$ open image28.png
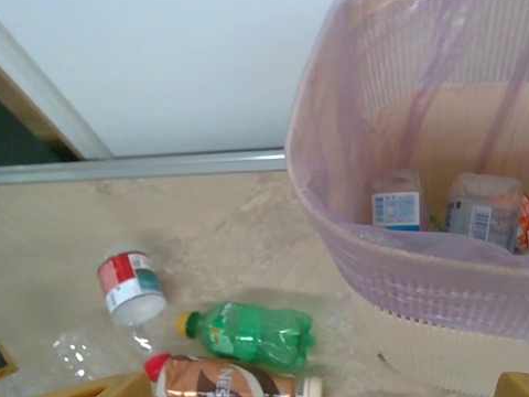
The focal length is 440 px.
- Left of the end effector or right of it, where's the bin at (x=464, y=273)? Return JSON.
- {"value": "right"}
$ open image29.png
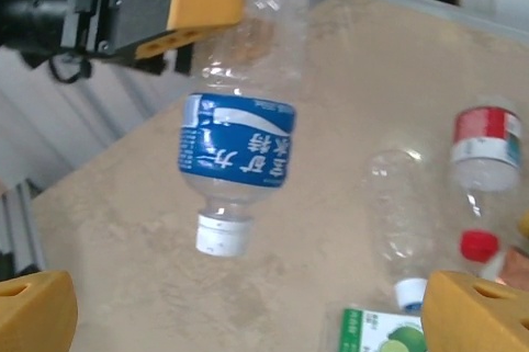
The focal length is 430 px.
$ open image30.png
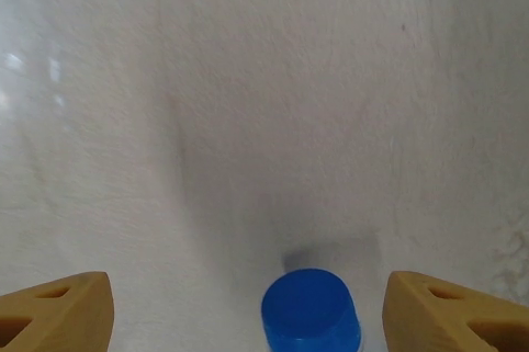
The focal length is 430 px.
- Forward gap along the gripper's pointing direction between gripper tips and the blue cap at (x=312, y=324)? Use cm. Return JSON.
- {"value_cm": 2.3}
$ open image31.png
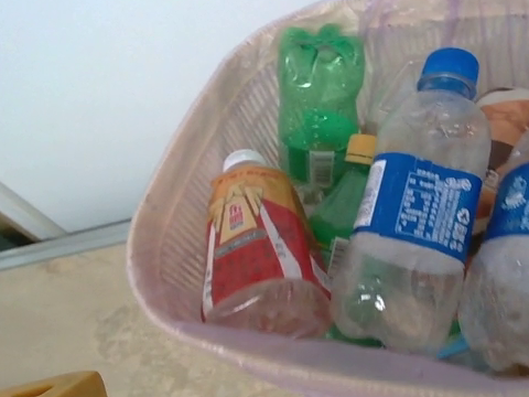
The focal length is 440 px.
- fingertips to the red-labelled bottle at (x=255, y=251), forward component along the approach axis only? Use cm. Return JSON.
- {"value_cm": 10.9}
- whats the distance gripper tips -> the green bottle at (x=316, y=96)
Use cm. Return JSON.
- {"value_cm": 23.0}
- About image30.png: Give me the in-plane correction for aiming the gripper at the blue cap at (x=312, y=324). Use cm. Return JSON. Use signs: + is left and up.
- {"left_cm": -1.9, "up_cm": -3.8}
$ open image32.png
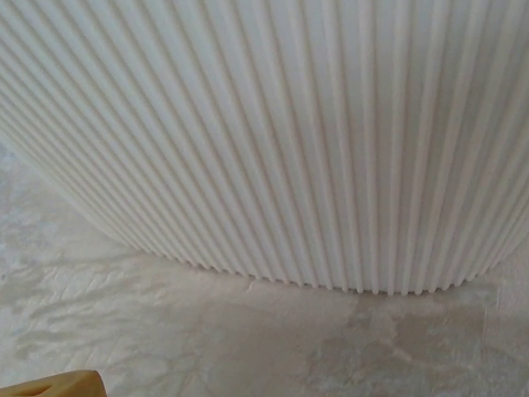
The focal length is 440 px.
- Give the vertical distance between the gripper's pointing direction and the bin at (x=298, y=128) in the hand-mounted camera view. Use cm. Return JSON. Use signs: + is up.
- {"up_cm": 5.2}
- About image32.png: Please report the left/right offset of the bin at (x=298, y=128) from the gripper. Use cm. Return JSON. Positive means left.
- {"left_cm": 0.5}
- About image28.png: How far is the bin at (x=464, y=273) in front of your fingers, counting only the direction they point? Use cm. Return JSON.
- {"value_cm": 8.5}
